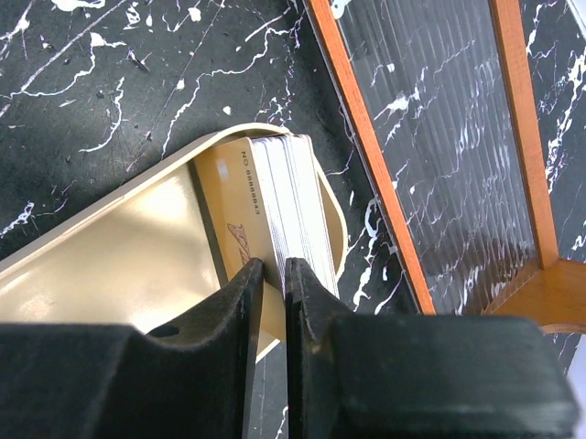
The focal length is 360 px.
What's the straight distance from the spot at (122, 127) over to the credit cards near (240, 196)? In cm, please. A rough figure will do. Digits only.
7
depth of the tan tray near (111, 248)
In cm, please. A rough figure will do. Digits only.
17
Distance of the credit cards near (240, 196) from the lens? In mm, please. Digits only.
160
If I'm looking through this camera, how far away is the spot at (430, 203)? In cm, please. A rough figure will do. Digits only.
29
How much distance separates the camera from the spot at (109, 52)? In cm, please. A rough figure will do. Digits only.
16
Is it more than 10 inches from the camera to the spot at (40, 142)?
No
